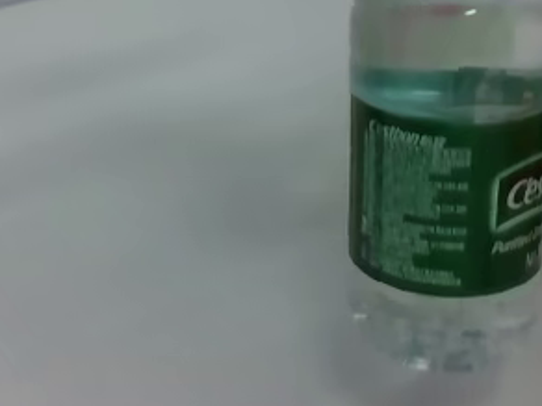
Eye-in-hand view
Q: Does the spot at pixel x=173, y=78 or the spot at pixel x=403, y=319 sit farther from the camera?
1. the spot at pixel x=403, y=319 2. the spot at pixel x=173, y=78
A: 2
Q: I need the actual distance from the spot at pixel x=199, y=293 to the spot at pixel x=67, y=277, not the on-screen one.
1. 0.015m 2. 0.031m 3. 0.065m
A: 3
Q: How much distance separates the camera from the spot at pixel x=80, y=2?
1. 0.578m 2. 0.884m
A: 2
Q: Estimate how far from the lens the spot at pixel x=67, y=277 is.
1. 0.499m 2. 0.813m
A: 1
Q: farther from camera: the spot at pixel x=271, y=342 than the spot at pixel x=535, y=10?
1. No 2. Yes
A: 2
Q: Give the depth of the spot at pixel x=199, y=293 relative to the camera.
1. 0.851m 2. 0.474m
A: 2
